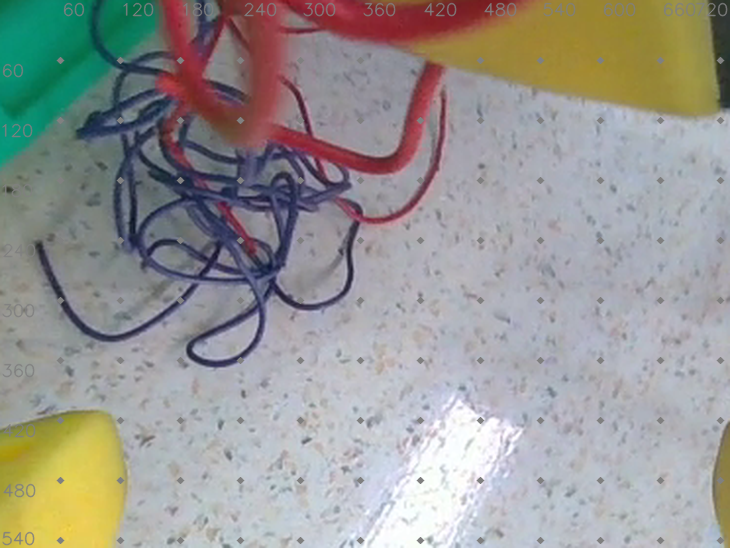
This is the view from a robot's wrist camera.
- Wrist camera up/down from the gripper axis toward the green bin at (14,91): Up
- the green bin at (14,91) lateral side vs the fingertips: Left
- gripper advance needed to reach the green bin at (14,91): 3.6 in
